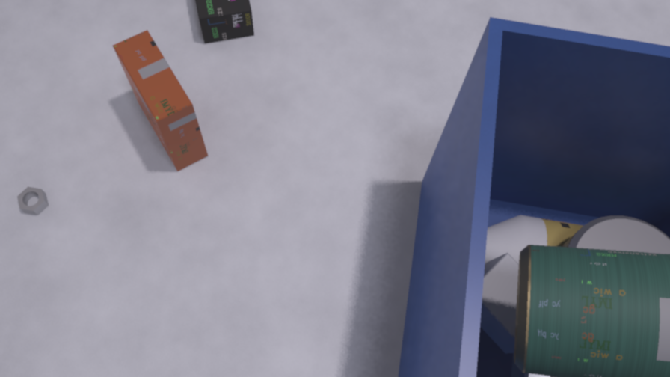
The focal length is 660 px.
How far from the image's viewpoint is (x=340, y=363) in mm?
494

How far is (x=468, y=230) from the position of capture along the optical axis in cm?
31.3

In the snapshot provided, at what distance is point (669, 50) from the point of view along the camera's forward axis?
0.350 metres

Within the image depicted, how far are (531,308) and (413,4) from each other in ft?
1.284

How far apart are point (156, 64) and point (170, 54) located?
0.365 feet

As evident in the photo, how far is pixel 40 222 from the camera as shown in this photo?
52.7cm

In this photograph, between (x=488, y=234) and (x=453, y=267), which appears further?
(x=488, y=234)

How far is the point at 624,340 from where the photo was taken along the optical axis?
303 mm

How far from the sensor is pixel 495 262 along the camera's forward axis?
1.477 ft

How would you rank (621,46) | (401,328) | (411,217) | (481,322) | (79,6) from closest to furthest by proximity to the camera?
(621,46), (481,322), (401,328), (411,217), (79,6)

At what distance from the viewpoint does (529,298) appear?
0.314 meters

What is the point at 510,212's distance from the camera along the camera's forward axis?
545mm

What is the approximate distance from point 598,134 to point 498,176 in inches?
3.76

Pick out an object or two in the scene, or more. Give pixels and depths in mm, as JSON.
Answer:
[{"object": "nut", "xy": [28, 196], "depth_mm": 530}, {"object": "box", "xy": [161, 99], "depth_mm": 476}]

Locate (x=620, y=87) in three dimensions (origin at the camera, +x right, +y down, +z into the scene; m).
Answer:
(0.165, -0.058, 0.380)

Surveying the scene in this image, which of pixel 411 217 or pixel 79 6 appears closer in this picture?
pixel 411 217

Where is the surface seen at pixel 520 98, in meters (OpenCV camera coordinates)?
(0.115, -0.056, 0.406)
